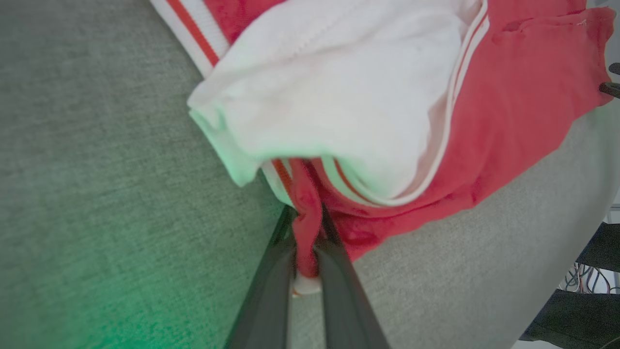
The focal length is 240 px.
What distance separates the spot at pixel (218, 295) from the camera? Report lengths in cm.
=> ~9.4 cm
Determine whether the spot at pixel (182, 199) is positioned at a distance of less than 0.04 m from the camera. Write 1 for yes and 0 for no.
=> 0
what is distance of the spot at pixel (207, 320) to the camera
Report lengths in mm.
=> ~92 mm
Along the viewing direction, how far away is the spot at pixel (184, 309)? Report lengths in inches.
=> ~3.5 in
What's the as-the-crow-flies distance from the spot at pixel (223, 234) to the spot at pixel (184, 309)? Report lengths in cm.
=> ~3.1 cm
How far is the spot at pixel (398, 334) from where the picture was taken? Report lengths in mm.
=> ~127 mm
